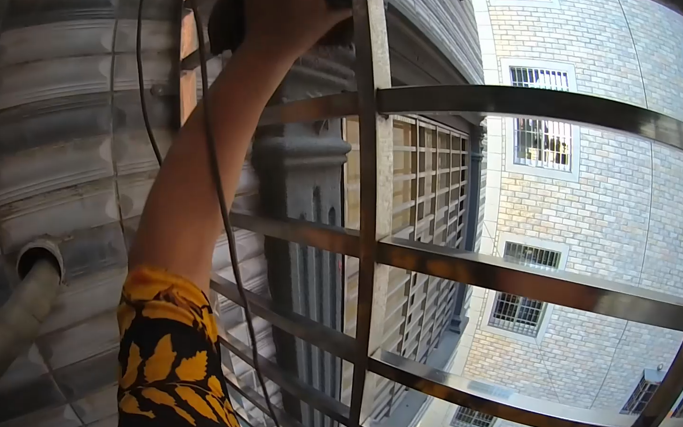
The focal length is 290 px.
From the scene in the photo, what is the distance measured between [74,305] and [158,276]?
0.283 meters

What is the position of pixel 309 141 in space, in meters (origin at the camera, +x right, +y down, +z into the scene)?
(-0.057, -0.132, 0.526)

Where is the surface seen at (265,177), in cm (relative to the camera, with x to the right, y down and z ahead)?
(-14.0, -6.8, 53.1)

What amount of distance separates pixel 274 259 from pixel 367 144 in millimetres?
422

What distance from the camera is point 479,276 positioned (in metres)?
0.183

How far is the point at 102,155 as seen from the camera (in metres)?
0.299

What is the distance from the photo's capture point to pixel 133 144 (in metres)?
0.336

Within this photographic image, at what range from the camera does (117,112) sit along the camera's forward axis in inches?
12.26

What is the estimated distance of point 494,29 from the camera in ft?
18.470

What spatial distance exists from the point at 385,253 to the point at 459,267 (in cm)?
6.0

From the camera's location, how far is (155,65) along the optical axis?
1.126ft

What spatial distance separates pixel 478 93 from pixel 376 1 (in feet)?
0.393

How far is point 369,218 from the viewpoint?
0.225 m

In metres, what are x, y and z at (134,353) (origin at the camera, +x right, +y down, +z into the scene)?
(-0.136, 0.092, 0.142)

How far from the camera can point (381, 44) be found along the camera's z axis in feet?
0.665

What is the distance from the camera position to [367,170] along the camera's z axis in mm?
217
